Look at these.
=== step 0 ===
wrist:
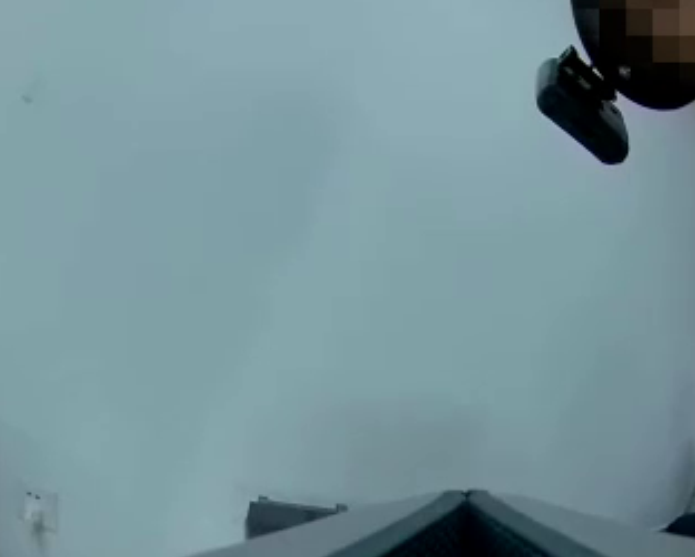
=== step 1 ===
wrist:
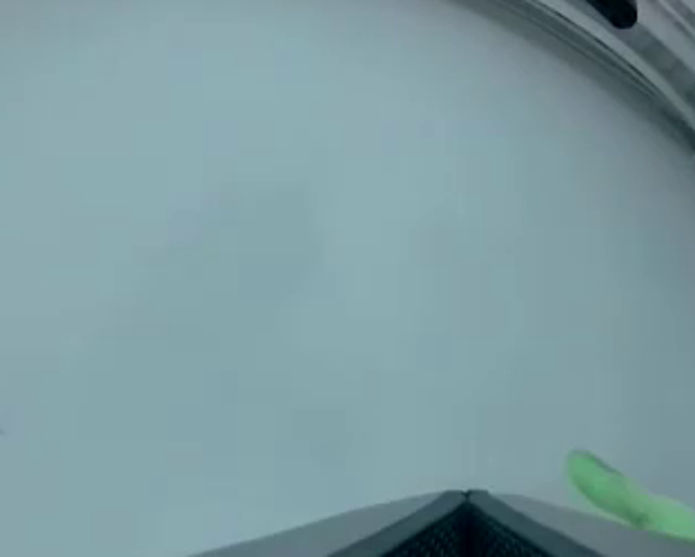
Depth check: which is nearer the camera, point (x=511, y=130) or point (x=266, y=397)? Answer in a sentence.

Point (x=266, y=397) is nearer the lens.

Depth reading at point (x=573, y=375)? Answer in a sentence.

I'd say 59.4 centimeters.

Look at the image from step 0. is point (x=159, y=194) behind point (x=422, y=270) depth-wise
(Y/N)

N

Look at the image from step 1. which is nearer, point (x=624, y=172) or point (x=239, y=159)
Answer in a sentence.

It's point (x=239, y=159).

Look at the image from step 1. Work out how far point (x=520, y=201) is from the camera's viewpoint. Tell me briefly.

Somewhere near 74.6 centimeters.

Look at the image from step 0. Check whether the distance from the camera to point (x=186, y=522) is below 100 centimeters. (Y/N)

Y

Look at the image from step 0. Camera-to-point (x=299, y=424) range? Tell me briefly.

54.9 centimeters, roughly.

